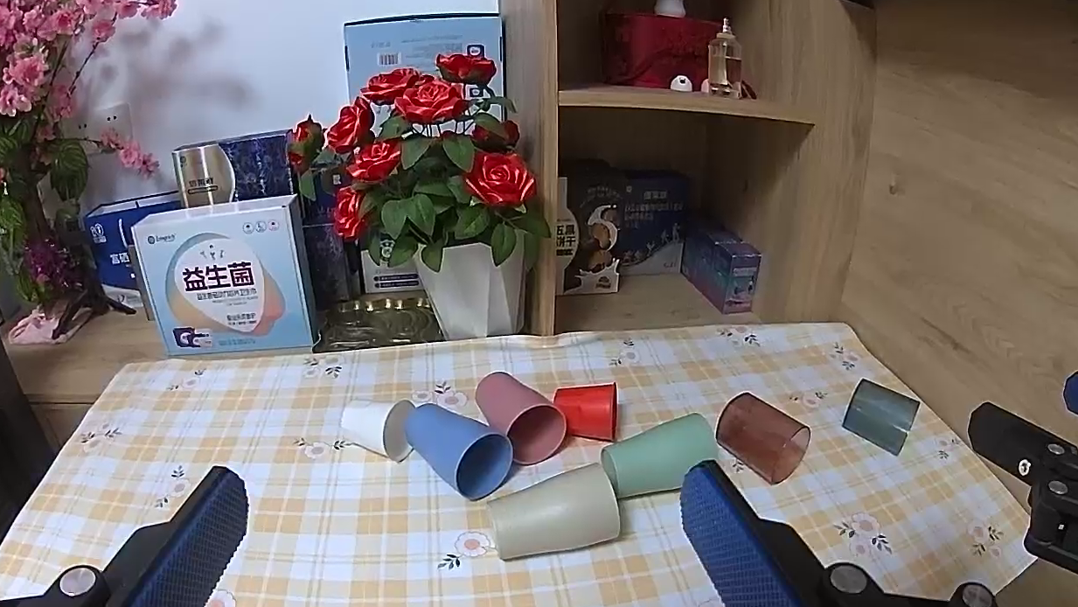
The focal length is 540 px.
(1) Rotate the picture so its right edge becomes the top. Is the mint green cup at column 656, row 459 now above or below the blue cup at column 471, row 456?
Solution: above
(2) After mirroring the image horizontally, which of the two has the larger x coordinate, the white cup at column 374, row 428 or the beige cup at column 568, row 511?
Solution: the white cup
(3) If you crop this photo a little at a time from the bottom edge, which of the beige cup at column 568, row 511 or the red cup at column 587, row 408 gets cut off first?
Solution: the beige cup
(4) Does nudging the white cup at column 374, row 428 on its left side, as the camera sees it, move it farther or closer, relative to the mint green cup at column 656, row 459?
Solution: closer
